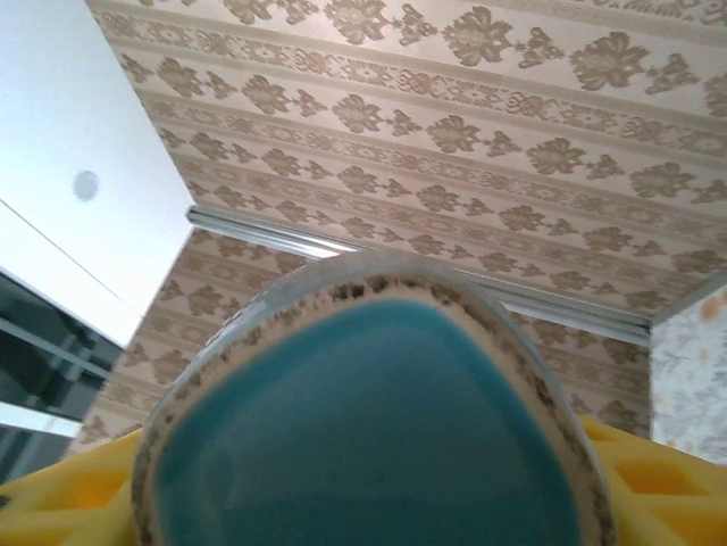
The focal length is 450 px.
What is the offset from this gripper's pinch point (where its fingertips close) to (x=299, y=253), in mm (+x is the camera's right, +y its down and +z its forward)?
(-143, -77, 843)

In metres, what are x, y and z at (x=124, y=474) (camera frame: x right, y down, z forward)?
(-0.039, 0.032, 0.070)

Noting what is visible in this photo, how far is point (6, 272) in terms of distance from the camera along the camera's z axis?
177.8cm

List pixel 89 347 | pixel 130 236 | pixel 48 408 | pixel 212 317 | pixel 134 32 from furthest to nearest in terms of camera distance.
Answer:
pixel 89 347, pixel 48 408, pixel 130 236, pixel 212 317, pixel 134 32

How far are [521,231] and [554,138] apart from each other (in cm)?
20.4

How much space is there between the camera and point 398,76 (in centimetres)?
54.0

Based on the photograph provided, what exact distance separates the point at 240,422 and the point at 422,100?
562 millimetres

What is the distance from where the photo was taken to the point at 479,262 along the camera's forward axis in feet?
2.777

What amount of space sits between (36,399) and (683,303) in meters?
3.154

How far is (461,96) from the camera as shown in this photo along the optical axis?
53.9cm

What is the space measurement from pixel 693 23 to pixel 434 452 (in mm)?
512

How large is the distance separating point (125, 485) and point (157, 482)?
0.013 meters

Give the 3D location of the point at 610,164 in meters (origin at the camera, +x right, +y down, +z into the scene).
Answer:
(0.312, -0.138, 0.563)

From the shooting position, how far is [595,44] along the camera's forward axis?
441 mm

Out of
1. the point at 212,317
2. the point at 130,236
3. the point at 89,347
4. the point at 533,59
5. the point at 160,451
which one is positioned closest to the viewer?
the point at 160,451

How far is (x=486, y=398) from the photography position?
0.199ft

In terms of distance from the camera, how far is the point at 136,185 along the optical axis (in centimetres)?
218.1

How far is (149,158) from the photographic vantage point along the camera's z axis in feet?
7.067

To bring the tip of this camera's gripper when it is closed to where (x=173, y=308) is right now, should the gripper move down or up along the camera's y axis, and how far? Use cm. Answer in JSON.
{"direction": "down", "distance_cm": 3.6}

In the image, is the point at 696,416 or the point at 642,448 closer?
the point at 642,448

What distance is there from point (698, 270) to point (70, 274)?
2.367 m

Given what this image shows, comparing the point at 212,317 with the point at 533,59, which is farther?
the point at 212,317

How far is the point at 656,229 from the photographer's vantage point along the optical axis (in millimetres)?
637

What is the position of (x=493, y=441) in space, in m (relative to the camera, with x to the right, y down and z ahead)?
(0.017, 0.023, 0.061)

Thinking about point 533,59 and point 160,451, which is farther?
point 533,59

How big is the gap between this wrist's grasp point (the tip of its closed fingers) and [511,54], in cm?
49.3

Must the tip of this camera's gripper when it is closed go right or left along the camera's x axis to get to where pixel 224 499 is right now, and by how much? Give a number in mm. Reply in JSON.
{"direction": "left", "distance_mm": 21}
